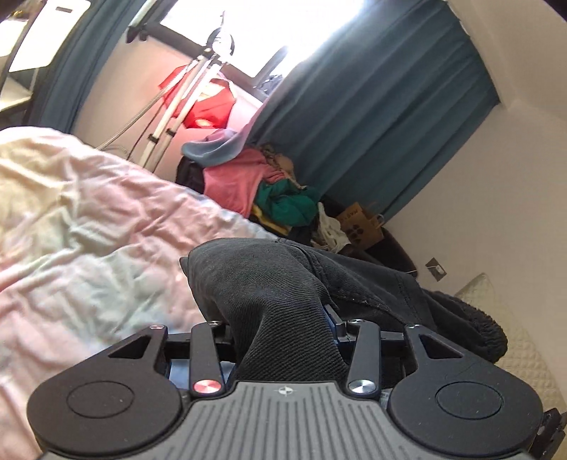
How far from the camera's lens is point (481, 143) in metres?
1.636

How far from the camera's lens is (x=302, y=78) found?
1.248m

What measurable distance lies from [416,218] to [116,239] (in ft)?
6.870

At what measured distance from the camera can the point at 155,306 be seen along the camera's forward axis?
0.374 metres

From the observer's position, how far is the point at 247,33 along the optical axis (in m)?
1.276

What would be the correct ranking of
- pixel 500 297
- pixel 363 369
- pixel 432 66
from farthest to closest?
pixel 432 66
pixel 500 297
pixel 363 369

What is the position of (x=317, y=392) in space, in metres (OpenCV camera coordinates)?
(0.008, 0.036, 0.059)

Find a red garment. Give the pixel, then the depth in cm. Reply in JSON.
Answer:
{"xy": [209, 106], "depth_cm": 111.2}

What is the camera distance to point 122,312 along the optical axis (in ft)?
1.057

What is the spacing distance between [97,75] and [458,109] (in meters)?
2.592

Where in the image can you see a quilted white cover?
(525, 340)

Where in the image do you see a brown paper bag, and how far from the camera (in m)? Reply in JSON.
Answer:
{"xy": [358, 226], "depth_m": 1.841}

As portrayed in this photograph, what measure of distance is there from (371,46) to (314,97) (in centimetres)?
53.4

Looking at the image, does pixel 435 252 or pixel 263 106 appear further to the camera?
pixel 435 252

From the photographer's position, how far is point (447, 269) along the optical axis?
156.9 centimetres

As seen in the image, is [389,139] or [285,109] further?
[389,139]

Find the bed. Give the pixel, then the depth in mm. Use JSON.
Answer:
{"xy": [89, 226], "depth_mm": 353}

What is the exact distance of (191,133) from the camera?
1279 mm

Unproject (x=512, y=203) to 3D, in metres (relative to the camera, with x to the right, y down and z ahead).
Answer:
(1.524, -0.299, 1.283)

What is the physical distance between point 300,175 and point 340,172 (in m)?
0.276

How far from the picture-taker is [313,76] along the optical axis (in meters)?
1.265
